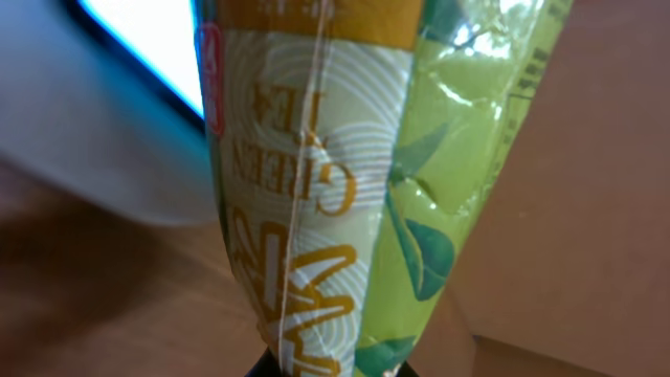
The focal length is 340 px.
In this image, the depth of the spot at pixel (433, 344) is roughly 46 centimeters.
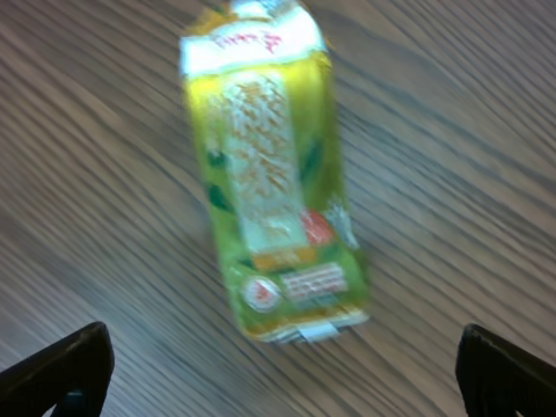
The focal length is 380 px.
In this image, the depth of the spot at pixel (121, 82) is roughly 18 centimeters.
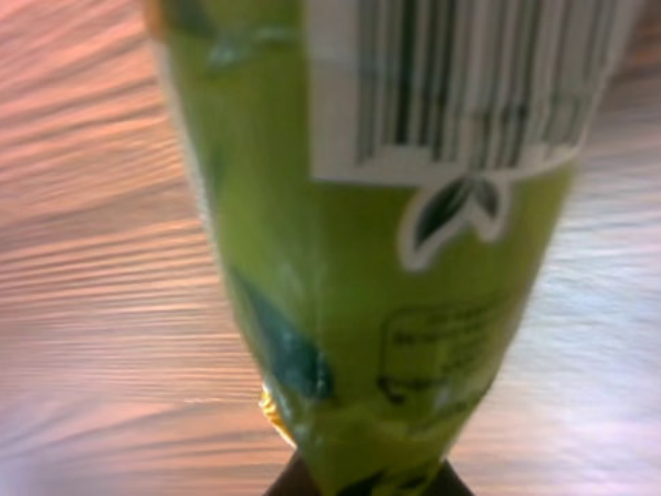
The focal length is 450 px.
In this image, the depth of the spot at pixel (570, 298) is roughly 11 centimeters.
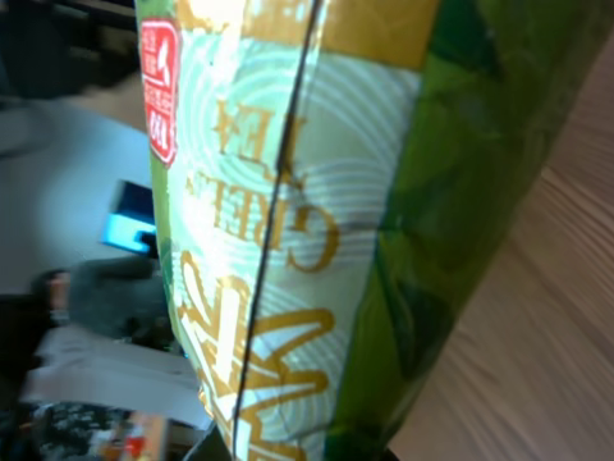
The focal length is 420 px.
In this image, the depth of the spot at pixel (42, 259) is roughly 279 centimeters.
